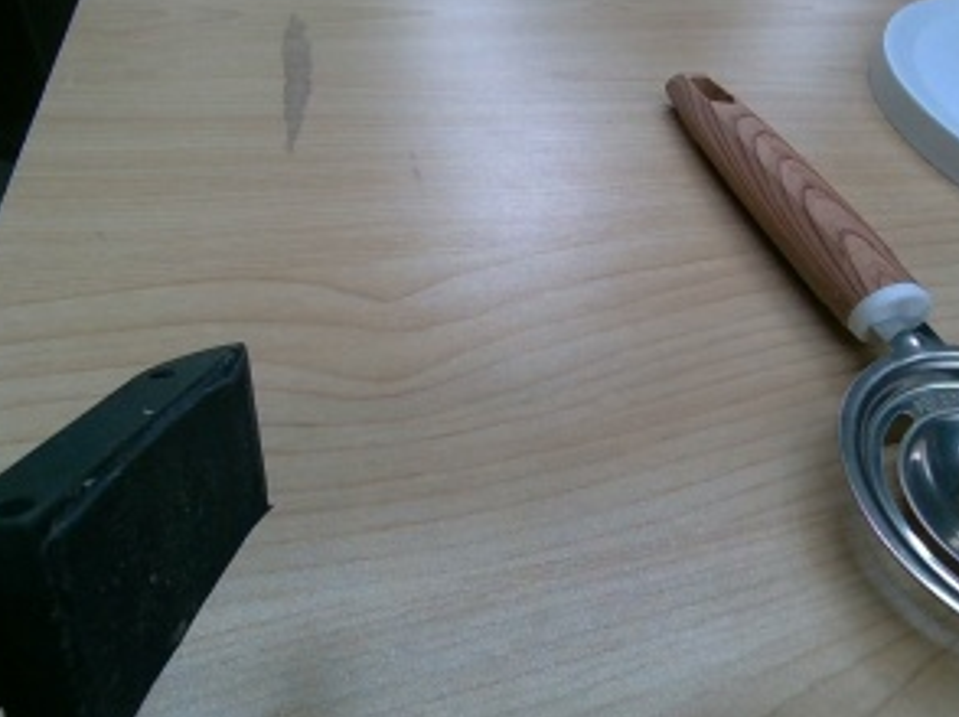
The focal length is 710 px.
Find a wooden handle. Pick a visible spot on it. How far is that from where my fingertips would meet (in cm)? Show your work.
Where the fingertips would meet: pixel (601, 371), depth ≈ 11.2 cm
Wooden handle: pixel (839, 252), depth ≈ 16.8 cm
Forward = object depth - fingertip depth = 16.8 - 11.2 = 5.6 cm
Right of the fingertips ≈ 6.2 cm
Down from the fingertips ≈ -2.7 cm
Total distance = √(forward² + right² + down²) = √(5.6² + 6.2² + (-2.7)²) = 8.8 cm
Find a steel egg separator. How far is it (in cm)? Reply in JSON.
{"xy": [911, 402], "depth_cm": 14.9}
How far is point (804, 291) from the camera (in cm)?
18.6
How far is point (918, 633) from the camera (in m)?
0.126
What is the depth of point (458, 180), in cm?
20.3
